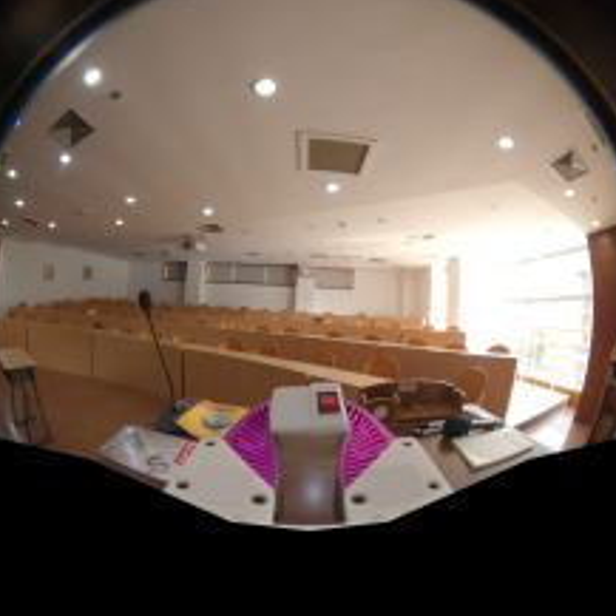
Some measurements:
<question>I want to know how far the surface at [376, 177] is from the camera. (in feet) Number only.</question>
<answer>6.0</answer>
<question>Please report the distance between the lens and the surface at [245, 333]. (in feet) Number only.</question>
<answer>12.1</answer>
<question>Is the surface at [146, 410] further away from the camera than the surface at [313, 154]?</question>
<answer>yes</answer>
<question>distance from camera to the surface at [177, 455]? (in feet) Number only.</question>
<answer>1.6</answer>
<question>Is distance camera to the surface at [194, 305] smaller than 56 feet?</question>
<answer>yes</answer>
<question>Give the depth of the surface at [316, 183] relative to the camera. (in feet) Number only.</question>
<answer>6.7</answer>
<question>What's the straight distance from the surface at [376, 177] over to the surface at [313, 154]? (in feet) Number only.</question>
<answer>2.0</answer>
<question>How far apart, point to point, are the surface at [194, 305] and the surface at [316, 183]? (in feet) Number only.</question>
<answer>21.5</answer>
